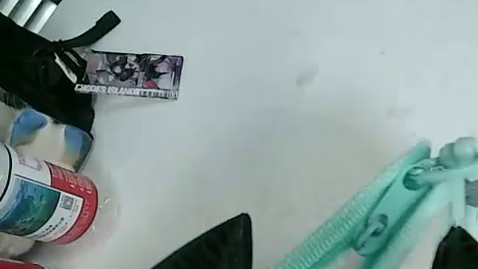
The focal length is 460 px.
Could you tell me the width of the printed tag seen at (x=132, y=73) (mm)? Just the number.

48

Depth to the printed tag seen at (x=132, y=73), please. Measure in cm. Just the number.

48.6

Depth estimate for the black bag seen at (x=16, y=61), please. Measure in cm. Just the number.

43.6

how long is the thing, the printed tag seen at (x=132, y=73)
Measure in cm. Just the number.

10.4

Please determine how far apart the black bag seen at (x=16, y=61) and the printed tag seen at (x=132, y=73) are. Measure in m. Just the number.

0.106

